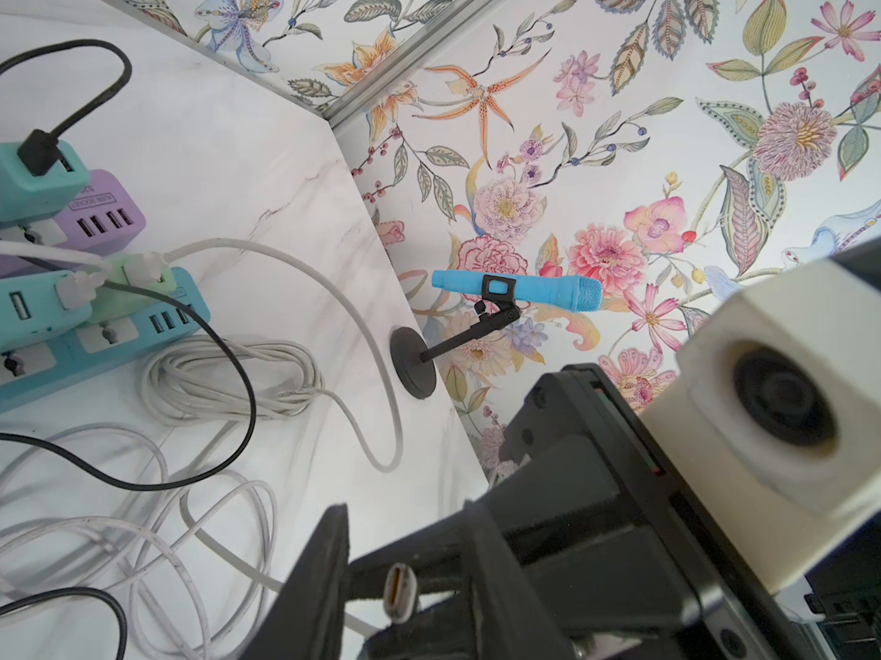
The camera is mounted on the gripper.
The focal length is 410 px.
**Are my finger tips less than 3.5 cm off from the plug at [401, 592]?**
yes

